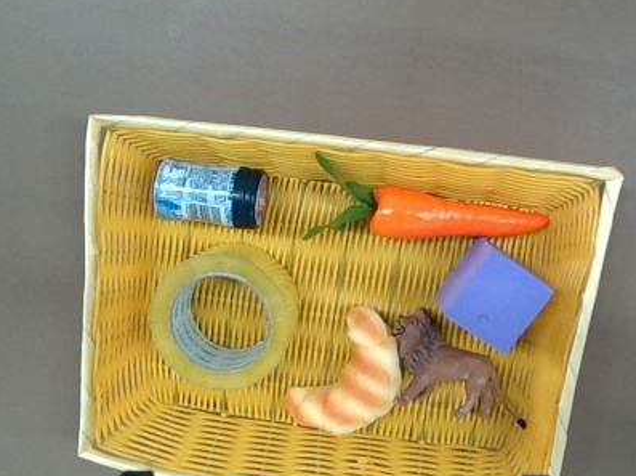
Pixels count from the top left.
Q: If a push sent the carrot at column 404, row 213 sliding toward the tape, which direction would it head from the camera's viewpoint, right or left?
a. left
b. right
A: a
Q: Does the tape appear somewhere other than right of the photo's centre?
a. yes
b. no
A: a
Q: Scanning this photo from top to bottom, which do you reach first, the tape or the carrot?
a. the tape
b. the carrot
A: b
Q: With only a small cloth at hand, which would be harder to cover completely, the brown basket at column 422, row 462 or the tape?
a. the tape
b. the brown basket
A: b
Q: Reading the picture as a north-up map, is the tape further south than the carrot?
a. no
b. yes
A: b
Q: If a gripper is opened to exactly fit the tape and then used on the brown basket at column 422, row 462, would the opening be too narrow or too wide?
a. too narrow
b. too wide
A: a
